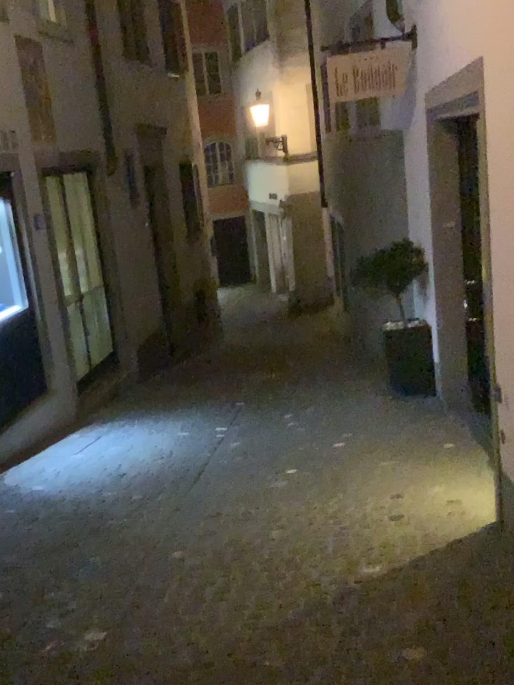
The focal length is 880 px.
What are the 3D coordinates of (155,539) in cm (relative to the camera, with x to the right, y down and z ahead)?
(-56, 108, 476)

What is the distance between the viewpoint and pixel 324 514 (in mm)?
4741

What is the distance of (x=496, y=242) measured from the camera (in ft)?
12.0

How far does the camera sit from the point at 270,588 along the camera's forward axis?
12.9 ft

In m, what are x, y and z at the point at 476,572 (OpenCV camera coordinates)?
(0.94, 0.99, 3.80)

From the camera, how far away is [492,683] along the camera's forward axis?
115 inches

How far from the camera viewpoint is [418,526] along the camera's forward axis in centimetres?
437

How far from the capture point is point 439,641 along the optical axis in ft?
10.6

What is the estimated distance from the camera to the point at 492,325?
3.96 m

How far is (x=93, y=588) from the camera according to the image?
4126 mm

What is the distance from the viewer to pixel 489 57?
351 cm
